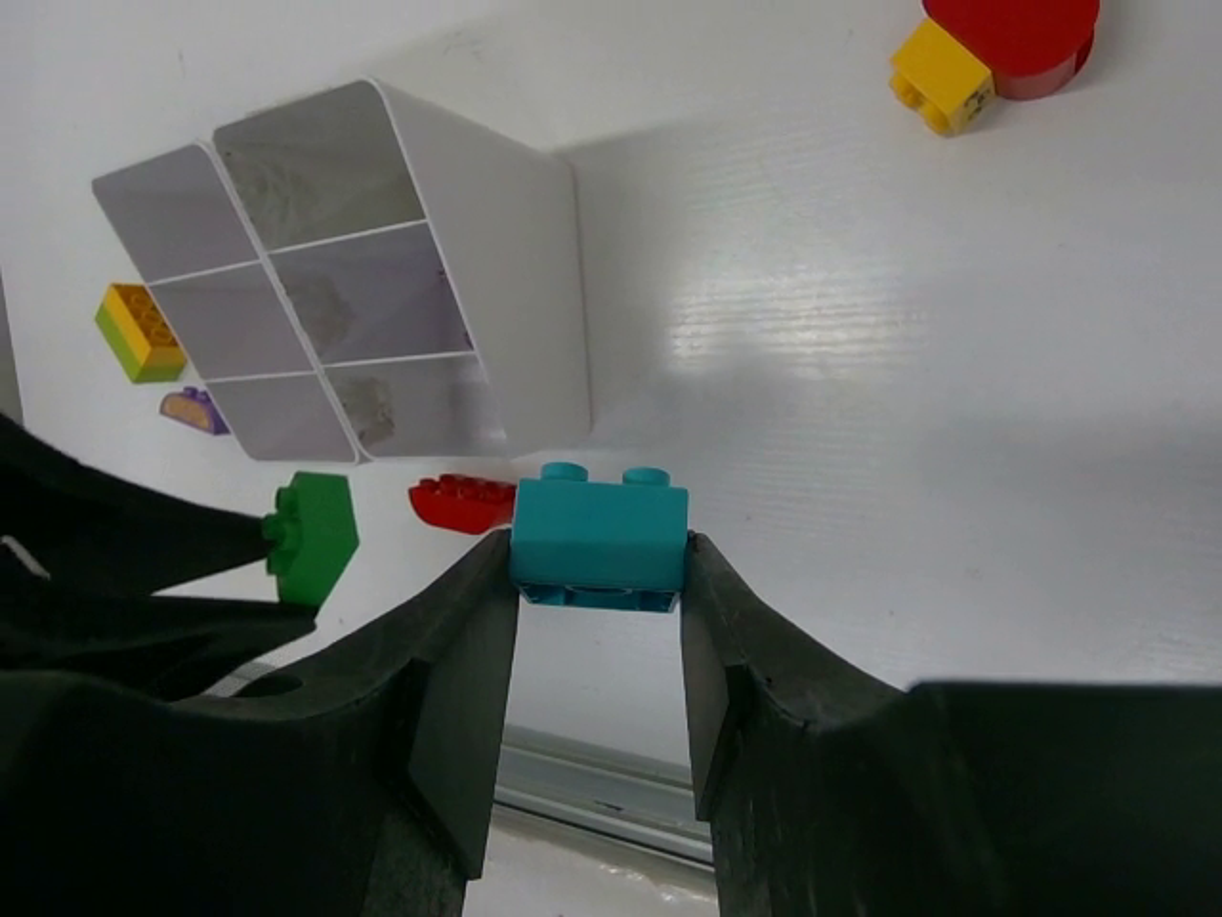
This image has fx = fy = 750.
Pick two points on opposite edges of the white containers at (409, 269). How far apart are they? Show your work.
True size ≈ 21.7 cm
Edge pixels: (149, 287), (577, 258)
Size in pixels = √((577 − 149)² + (287 − 258)²) = 429 px
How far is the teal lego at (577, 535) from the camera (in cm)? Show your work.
True size ≈ 3.1 cm
Edge pixels: (512, 531), (685, 543)
Size in pixels = √((685 − 512)² + (543 − 531)²) = 173 px
Depth = focal length × true size / size in pixels = 750 × 3.1 / 173 = 13.4 cm
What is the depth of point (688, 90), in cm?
34.2
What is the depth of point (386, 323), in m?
0.384
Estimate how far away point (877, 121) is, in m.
0.306
